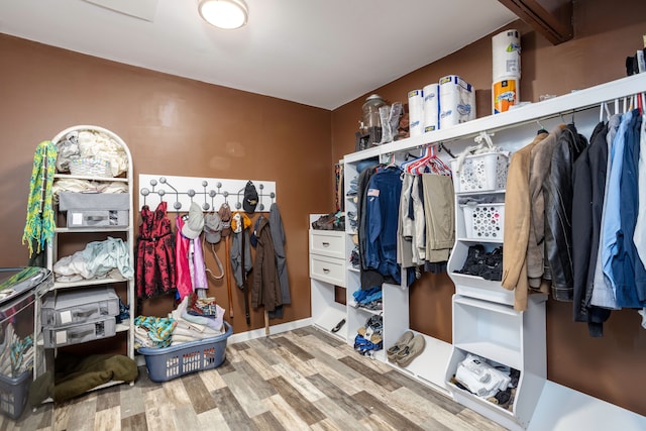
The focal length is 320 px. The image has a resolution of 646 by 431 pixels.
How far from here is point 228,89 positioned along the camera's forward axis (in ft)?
10.4

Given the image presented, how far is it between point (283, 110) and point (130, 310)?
2404 millimetres

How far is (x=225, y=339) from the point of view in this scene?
263cm

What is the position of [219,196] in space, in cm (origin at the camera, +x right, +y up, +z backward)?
(-100, 19, -307)

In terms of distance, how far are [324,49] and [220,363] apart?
2.68 metres

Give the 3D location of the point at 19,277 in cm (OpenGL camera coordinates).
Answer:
(-112, -23, -117)

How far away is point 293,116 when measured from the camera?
358 centimetres

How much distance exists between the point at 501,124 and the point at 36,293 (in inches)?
95.8

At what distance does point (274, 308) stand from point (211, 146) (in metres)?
1.71

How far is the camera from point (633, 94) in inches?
57.0

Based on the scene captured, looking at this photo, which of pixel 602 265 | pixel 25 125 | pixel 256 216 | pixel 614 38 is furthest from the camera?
pixel 256 216

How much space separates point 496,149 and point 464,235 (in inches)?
22.6

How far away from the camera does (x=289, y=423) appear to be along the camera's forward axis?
189 centimetres

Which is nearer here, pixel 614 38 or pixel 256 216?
pixel 614 38

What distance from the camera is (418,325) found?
2.84 metres

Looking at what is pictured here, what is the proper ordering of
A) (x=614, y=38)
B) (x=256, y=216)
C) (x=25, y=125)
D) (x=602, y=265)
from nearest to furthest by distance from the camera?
(x=602, y=265), (x=614, y=38), (x=25, y=125), (x=256, y=216)

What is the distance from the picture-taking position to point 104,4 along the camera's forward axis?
76.2 inches

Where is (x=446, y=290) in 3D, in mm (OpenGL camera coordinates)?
(1021, -617, -2619)

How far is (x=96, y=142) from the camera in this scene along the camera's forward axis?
232 cm

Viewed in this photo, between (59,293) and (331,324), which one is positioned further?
(331,324)

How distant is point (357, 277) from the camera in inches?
119

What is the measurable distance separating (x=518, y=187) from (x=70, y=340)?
2892 mm

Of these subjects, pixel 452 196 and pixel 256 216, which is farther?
pixel 256 216
